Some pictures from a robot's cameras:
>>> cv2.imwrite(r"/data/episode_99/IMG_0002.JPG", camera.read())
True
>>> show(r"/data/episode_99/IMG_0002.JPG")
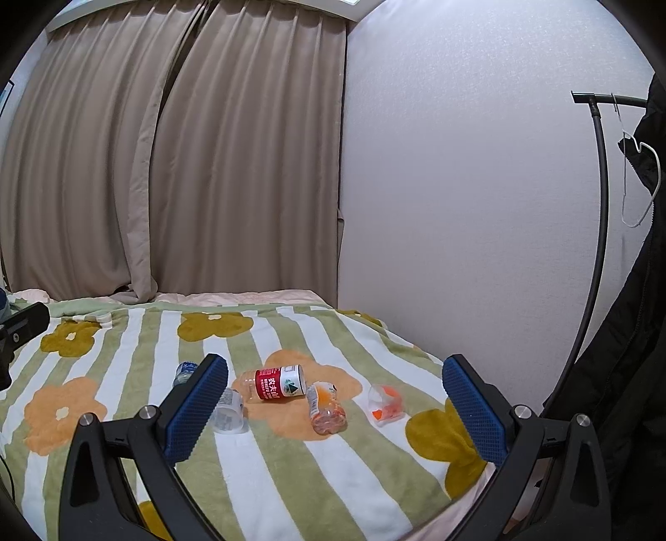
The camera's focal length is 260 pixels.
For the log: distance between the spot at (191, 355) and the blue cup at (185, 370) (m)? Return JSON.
{"result_m": 0.148}
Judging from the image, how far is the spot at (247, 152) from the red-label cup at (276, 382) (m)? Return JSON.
{"result_m": 1.119}
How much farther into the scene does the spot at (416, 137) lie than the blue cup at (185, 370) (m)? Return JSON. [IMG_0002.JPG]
{"result_m": 0.384}
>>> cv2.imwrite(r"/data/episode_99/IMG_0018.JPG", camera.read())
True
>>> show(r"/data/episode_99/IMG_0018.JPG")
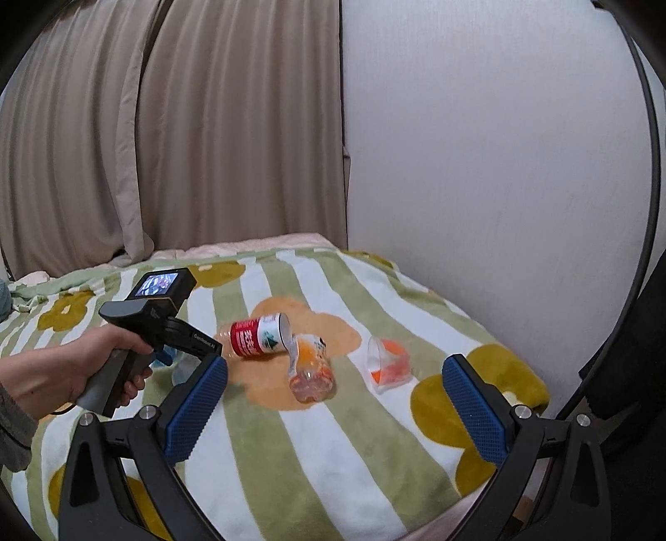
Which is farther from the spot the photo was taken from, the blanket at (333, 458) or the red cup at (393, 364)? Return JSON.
{"result": "red cup"}
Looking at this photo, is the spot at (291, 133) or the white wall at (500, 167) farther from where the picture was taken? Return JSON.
{"result": "spot at (291, 133)"}
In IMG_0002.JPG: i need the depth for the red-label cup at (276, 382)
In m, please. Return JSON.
{"result_m": 0.451}
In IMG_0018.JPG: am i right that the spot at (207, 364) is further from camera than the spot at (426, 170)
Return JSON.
{"result": false}
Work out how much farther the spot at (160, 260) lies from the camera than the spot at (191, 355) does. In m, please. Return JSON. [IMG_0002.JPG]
{"result_m": 0.458}
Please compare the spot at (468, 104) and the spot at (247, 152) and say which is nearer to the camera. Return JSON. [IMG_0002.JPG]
{"result": "spot at (468, 104)"}
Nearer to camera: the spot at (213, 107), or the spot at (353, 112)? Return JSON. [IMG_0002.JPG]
{"result": "spot at (213, 107)"}
